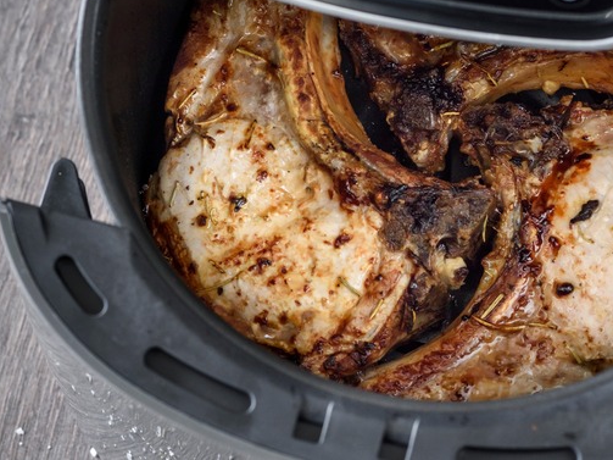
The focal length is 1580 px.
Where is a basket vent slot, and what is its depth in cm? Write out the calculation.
Position in the image: (198, 382)
Opposite edges: (144, 355), (250, 408)
Apparent span = √((250 - 144)² + (408 - 355)²) = 119 px
Real span ≈ 3.0 cm
Depth = focal length × real span / apparent span = 1580 × 3.0 / 119 = 39.8 cm
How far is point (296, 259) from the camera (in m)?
0.462
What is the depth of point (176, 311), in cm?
40.8
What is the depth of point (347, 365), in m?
0.464
